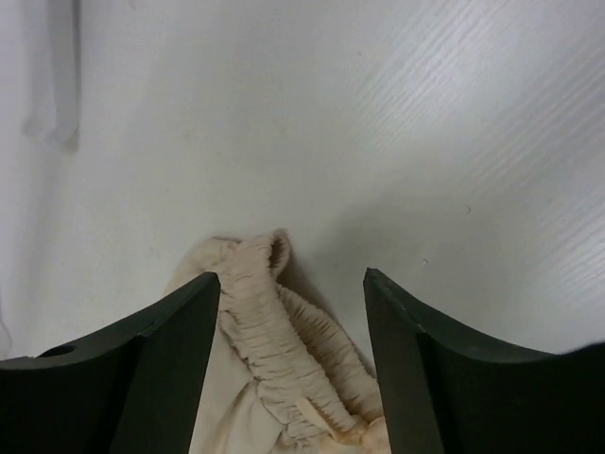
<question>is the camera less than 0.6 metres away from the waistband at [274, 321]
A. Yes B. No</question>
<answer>A</answer>
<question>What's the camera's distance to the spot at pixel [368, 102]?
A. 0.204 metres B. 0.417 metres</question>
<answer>A</answer>
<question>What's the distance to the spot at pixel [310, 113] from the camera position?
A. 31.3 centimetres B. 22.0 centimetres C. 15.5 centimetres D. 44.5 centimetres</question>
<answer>B</answer>
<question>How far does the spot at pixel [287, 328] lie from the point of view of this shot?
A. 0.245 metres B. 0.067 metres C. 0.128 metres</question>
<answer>A</answer>
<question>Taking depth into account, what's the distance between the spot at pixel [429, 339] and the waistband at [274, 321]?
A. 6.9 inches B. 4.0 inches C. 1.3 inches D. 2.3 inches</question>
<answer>A</answer>
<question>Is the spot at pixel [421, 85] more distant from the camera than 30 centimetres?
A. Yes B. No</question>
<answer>B</answer>
